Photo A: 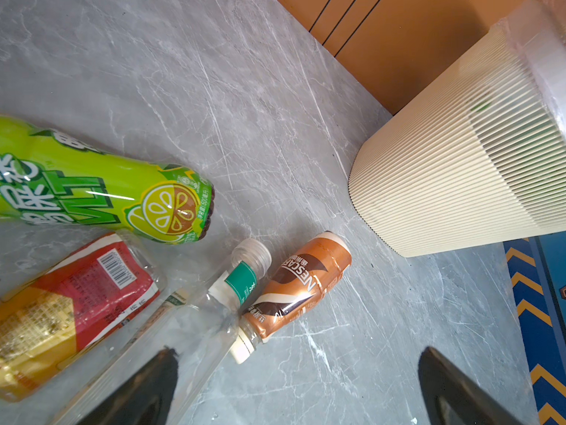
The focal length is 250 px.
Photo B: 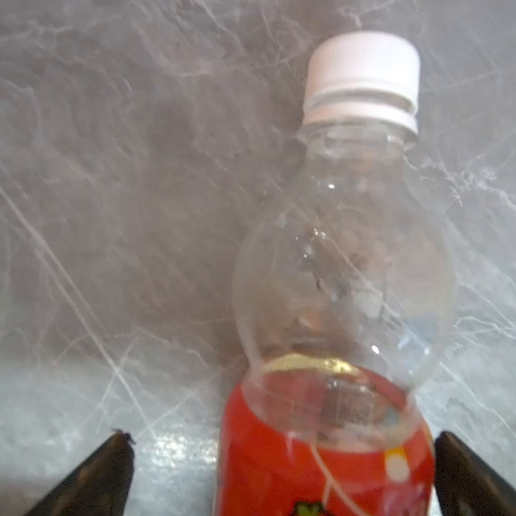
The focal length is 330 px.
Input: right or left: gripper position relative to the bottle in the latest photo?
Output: Left.
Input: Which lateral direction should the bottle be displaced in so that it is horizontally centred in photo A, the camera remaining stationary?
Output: Right.
